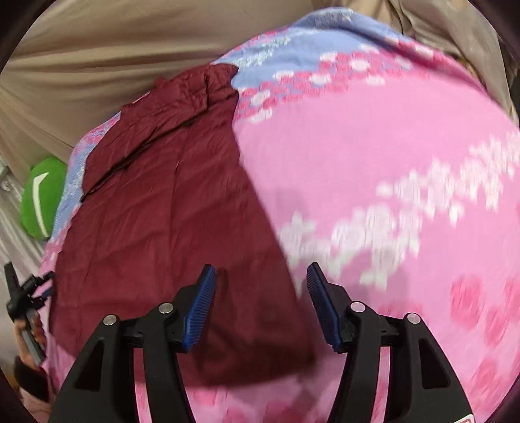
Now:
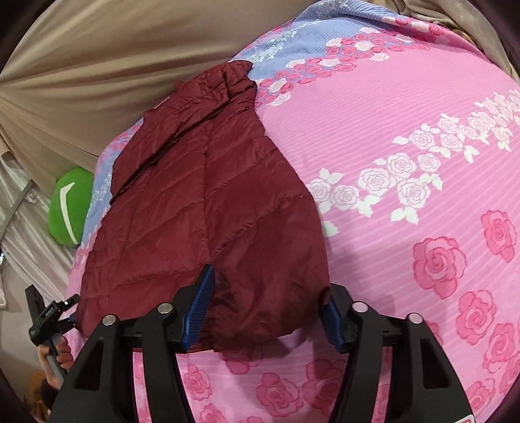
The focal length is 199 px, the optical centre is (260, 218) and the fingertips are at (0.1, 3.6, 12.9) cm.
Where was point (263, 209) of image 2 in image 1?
[231, 262]
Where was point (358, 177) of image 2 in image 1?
[333, 229]
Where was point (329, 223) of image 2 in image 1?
[297, 279]
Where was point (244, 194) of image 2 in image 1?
[210, 234]
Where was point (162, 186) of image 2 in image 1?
[130, 198]
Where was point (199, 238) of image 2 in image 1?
[164, 272]
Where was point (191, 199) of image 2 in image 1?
[158, 224]
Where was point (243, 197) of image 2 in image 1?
[209, 237]
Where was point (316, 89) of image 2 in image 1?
[301, 110]
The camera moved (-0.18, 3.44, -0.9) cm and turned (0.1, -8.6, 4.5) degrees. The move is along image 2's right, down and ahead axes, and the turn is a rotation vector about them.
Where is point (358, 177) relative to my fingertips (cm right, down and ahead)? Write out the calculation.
Same point in image 1: (333, 229)
Lens distortion: too large to triangulate
Depth by eye ≈ 14.3 cm
Right of the camera ≈ 7.9 cm
Down from the camera ≈ -3.2 cm
From the fingertips = (right, down, depth) − fingertips = (7.9, -3.2, 14.3) − (0.1, 3.6, 12.9) = (7.8, -6.8, 1.4) cm
Between the fingers? no
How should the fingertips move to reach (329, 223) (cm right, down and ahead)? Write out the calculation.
Same point in image 1: (297, 279)
Lens distortion: small
Corrected for the turn = (297, 279) rotated by (-0.1, 8.6, -4.5) degrees = (334, 278)
Parallax in y = 278 − 223 = 55 px
Pixels from centre = 278 − 218 = 60 px
Depth = (focal length × move down − pixels from centre × move ahead) / parallax = (199 × 3.44 − 60 × (-0.9)) / 55 = (684.56 − (-54)) / 55 = 738.56 / 55 = 13.4 cm
Right of the camera ≈ 4.8 cm
Down from the camera ≈ 0.4 cm
From the fingertips = (right, down, depth) − fingertips = (4.8, 0.4, 13.4) − (0.1, 3.6, 12.9) = (4.7, -3.2, 0.5) cm
Between the fingers? no
